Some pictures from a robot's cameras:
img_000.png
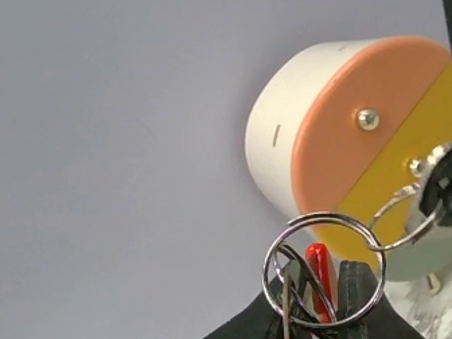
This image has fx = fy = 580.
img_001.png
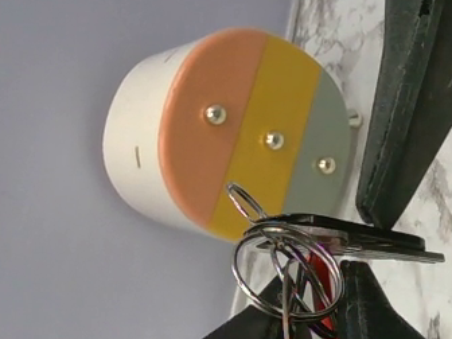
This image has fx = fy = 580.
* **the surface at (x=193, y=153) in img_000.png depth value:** 68.5 cm.
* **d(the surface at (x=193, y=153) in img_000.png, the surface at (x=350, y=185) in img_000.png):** 21.4 cm.
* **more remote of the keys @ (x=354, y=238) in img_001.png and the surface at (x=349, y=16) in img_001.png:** The surface at (x=349, y=16) in img_001.png.
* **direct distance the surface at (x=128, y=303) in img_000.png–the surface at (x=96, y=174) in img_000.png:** 14.7 cm.
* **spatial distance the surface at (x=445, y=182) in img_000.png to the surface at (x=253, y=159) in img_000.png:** 54.8 cm.
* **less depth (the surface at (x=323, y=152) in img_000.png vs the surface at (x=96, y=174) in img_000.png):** The surface at (x=323, y=152) in img_000.png.
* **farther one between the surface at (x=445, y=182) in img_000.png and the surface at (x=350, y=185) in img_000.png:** The surface at (x=350, y=185) in img_000.png.
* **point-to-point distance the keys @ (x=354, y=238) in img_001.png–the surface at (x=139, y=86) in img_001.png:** 56.2 cm.
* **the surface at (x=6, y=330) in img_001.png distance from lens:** 67.1 cm.
